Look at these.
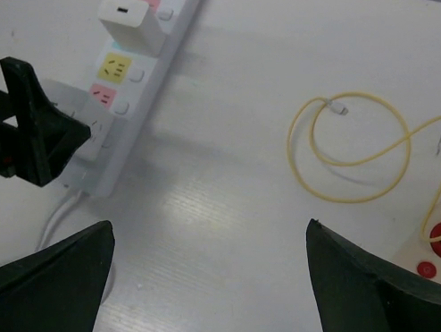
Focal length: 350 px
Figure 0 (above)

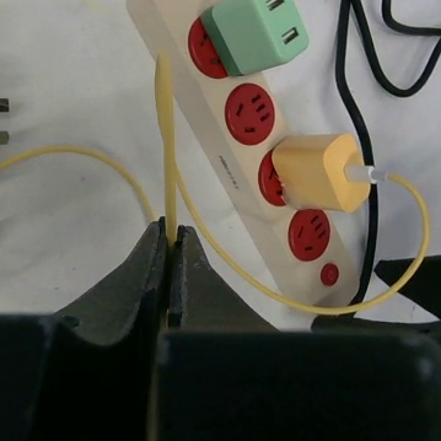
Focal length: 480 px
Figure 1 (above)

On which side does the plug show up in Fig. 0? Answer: left
